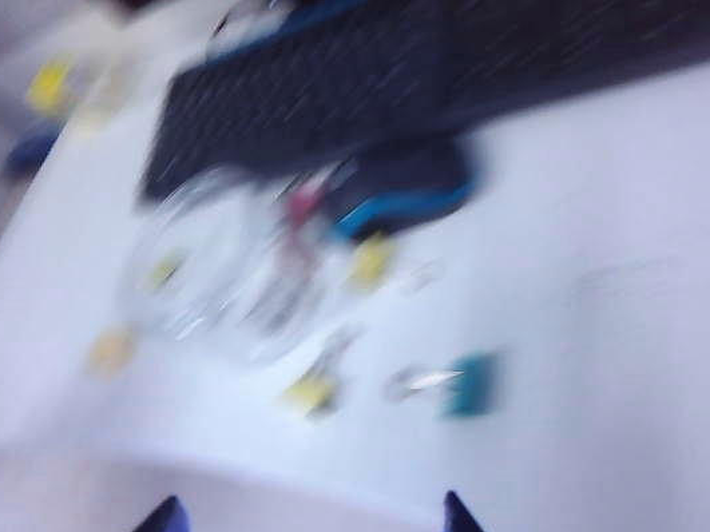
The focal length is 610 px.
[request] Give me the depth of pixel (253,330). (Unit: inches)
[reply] approx. 14.5 in
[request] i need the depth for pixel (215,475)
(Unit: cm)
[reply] approx. 41.4 cm
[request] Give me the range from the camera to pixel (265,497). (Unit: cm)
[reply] approx. 38.1 cm
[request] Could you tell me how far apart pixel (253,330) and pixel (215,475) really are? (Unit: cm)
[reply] approx. 11.6 cm
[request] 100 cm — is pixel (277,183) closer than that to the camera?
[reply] yes
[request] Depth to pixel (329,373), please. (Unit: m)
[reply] approx. 0.322 m
